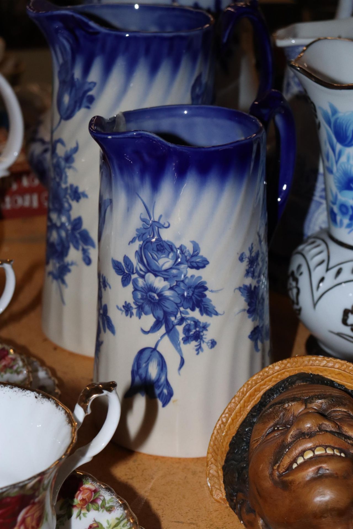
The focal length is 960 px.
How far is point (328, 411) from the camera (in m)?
0.469
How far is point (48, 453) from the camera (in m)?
0.463
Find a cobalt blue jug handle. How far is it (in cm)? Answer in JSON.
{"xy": [284, 151], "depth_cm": 57.2}
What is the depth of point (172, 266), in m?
0.511
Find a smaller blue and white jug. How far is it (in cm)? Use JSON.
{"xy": [184, 263], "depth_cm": 51.1}
